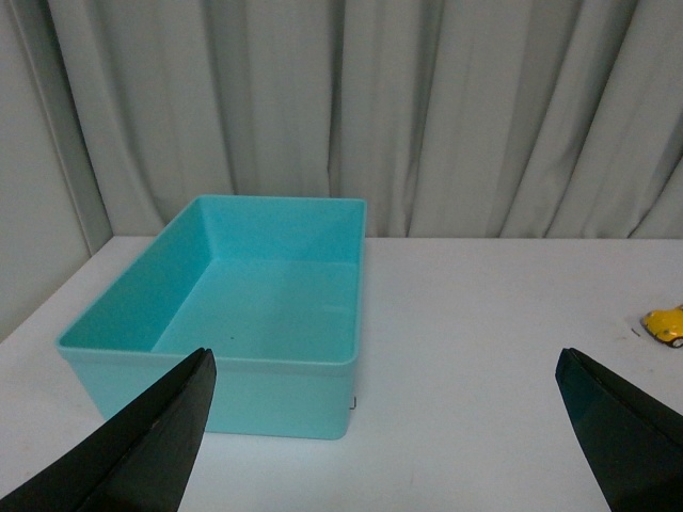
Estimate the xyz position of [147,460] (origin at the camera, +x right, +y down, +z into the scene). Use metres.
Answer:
(-0.033, 0.034, 0.072)

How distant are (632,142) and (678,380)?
32.7 cm

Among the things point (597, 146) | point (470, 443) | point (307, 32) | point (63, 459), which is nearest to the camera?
point (63, 459)

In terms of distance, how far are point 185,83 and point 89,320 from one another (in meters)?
0.334

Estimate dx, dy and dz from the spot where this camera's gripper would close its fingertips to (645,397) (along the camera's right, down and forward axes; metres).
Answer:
(0.050, 0.005, -0.020)

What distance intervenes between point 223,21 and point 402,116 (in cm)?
25.5

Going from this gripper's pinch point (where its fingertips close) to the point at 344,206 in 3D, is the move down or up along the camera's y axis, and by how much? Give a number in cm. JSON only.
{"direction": "up", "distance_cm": 9.7}

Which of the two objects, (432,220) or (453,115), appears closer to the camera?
(453,115)

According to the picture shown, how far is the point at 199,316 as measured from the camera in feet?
1.690

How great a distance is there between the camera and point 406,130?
0.578 m

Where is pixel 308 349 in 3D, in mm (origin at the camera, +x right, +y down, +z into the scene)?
(-35, 96, 469)

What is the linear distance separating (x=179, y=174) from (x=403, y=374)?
43.3 cm

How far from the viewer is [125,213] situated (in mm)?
655

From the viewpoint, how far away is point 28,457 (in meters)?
0.359

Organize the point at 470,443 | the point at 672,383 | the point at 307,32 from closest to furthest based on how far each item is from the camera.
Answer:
the point at 470,443 → the point at 672,383 → the point at 307,32

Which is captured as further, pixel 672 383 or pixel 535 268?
pixel 535 268

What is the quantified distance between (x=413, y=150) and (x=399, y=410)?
36.5 cm

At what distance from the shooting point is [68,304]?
0.542 m

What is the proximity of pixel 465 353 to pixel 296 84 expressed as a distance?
39.2 centimetres

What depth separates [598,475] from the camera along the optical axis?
0.088 m

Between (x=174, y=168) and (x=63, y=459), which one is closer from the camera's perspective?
(x=63, y=459)

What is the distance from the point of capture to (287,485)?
339 millimetres

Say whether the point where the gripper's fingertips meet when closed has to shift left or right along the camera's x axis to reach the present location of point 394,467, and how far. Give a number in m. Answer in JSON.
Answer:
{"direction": "right", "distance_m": 0.036}

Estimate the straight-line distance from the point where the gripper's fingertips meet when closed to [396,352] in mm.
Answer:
377

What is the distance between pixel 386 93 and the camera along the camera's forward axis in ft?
1.811

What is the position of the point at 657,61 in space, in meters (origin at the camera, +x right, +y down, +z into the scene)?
(0.396, -0.251, 0.528)

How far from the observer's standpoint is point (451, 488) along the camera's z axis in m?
0.340
